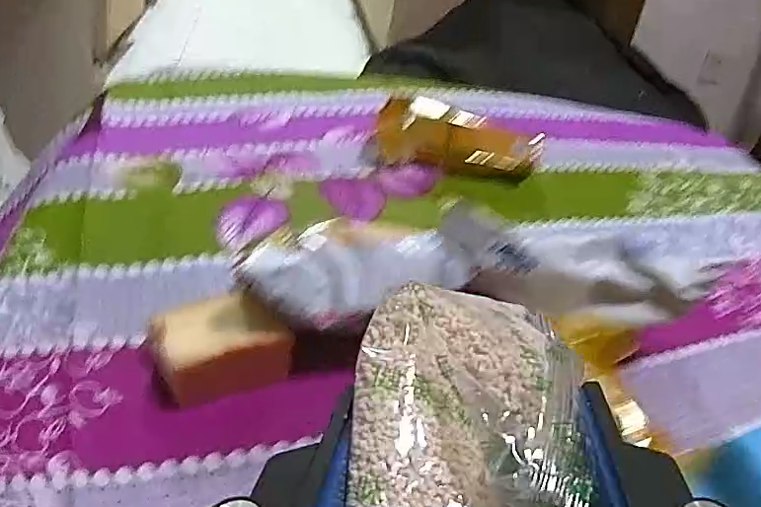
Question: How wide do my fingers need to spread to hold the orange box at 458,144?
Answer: Probably around 4.2 cm.

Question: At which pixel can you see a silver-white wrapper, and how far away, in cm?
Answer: 356,263, 22.5 cm

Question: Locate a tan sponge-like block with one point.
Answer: 222,351

